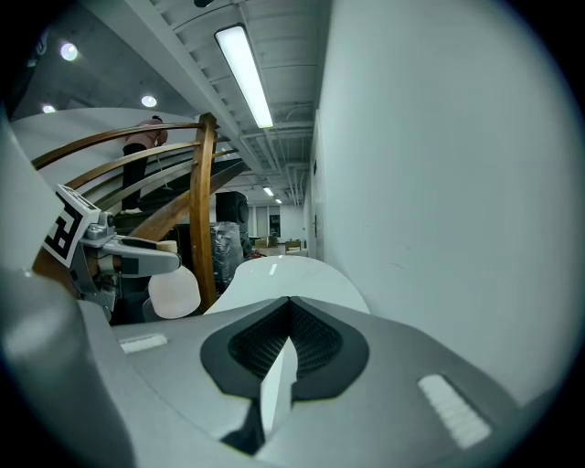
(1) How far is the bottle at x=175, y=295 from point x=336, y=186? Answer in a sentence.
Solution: A string stretched from the bottle at x=175, y=295 to point x=336, y=186 would measure 32.8in.
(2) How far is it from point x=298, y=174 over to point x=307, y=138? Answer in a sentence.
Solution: As the crow flies, point x=298, y=174 to point x=307, y=138 is 44.1in.
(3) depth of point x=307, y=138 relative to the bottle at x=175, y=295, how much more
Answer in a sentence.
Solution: Point x=307, y=138 is farther from the camera than the bottle at x=175, y=295 by 68.0in.
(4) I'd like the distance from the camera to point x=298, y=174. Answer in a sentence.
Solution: The camera is separated from point x=298, y=174 by 116.9in.
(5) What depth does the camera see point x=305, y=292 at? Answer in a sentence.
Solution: From where the picture was taken, point x=305, y=292 is about 20.1in away.
